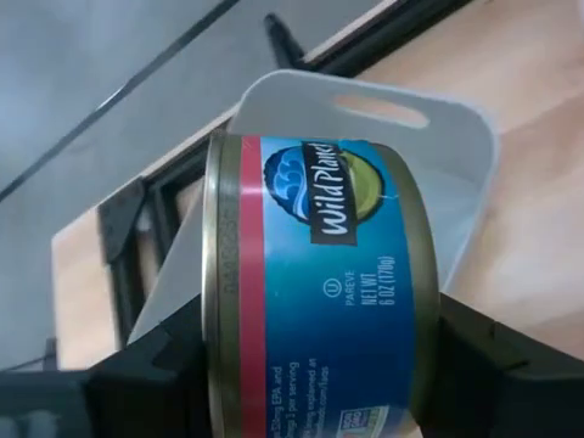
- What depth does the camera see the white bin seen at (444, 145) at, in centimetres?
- The camera is 21.4 cm from the white bin seen at (444, 145).
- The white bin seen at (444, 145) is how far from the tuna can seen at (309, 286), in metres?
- Best guess: 0.171 m.
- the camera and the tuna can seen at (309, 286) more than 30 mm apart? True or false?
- true
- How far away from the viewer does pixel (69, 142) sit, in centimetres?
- 205.7 cm or so.
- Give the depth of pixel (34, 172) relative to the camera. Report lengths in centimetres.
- It's roughly 215.7 cm from the lens.
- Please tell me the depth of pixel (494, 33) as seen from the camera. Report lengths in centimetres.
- I'd estimate 25.5 cm.
